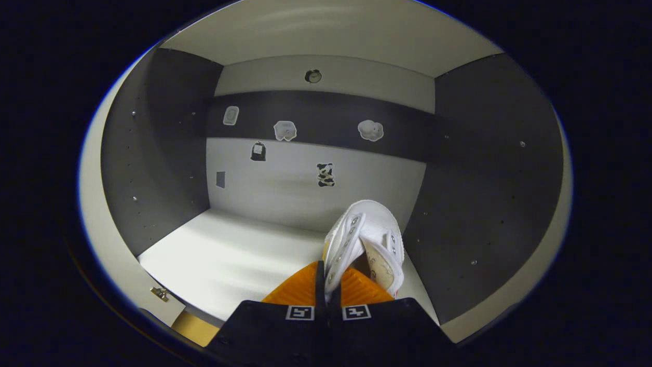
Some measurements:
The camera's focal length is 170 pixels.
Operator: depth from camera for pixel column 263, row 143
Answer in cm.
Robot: 30.1
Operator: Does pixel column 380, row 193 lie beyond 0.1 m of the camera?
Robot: Yes
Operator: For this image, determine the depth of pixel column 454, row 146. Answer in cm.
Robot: 19.9
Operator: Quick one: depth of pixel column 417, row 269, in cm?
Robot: 23.0
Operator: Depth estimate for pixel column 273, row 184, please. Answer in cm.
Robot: 32.5
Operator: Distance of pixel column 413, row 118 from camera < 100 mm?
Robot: No
